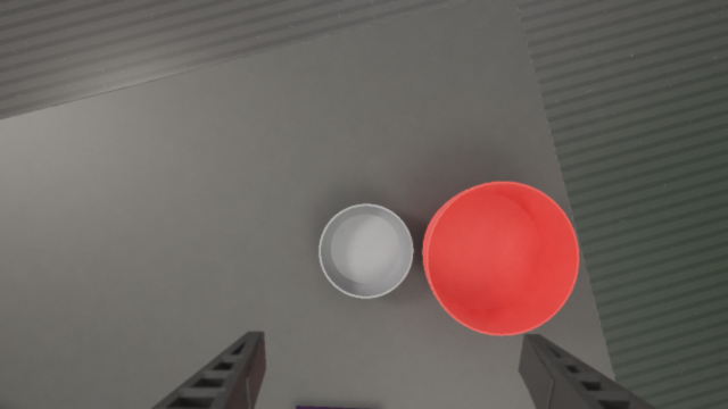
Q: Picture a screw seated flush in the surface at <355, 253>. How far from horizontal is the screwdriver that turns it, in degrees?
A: 90
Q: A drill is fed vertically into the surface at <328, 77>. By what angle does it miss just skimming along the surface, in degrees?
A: 90
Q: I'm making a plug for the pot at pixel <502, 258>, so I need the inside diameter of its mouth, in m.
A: 0.14
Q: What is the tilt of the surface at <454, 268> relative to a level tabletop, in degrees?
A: 0
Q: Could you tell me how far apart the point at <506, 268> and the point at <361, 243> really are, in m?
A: 0.16
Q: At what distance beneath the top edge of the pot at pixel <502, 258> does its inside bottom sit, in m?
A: 0.06
